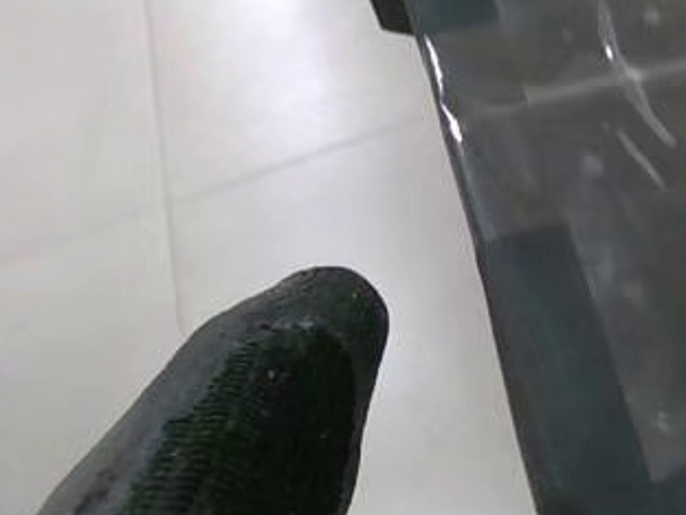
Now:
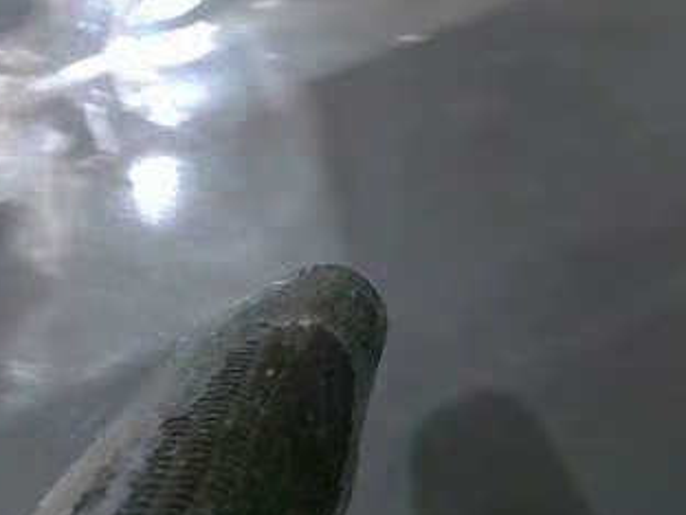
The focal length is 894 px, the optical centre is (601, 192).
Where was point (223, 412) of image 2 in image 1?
on the gripper
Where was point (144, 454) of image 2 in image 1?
on the gripper
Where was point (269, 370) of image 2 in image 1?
on the gripper
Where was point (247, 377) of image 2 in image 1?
on the gripper
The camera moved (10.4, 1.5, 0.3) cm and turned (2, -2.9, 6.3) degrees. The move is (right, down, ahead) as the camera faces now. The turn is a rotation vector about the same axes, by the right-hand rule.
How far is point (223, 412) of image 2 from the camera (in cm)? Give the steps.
Match in image 1: it moves with the camera, so can't triangulate
Estimated depth: about 6.7 cm
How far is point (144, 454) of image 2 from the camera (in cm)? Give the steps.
Match in image 1: it moves with the camera, so can't triangulate
Estimated depth: about 6.4 cm
